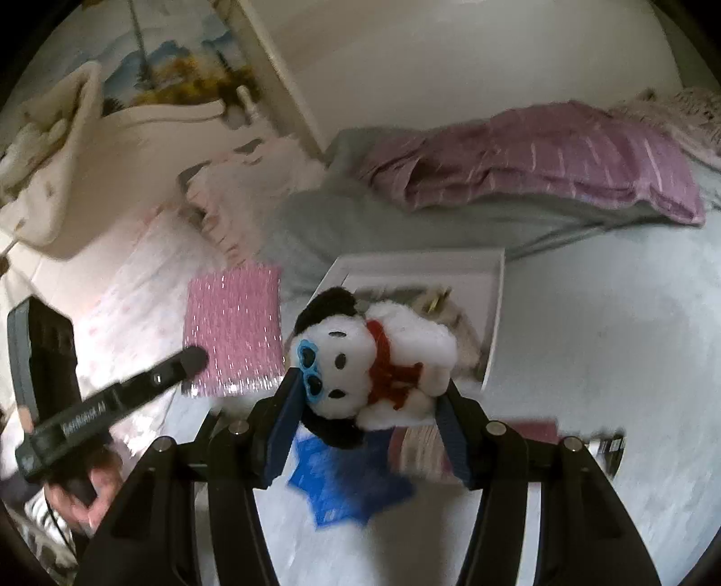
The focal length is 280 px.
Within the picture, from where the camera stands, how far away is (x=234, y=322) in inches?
7.05

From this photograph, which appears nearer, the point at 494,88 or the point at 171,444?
the point at 171,444

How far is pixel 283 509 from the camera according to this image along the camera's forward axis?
0.723 feet

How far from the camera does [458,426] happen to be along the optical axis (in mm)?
72

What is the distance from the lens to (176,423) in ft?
1.281

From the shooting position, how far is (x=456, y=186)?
1.203 feet

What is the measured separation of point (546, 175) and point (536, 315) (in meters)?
0.192

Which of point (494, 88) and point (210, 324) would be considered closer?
point (210, 324)

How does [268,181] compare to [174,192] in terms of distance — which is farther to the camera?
[268,181]

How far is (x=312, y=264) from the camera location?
486 millimetres

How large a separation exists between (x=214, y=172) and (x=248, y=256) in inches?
11.77

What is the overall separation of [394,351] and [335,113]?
1.273m

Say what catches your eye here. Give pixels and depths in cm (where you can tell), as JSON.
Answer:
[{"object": "box", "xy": [496, 298]}, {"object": "white plush toy", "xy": [374, 361], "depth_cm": 9.4}, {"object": "blue wipes pack", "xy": [343, 482], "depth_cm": 22.0}, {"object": "pink bottle", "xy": [433, 451], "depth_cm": 18.0}]

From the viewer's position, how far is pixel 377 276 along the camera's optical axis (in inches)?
17.32

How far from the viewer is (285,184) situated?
0.956m

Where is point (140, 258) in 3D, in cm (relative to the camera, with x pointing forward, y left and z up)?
(53.8, 59.2, 11.6)

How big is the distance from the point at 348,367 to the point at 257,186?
924 mm

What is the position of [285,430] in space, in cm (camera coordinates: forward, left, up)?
(7.9, 2.6, -4.1)
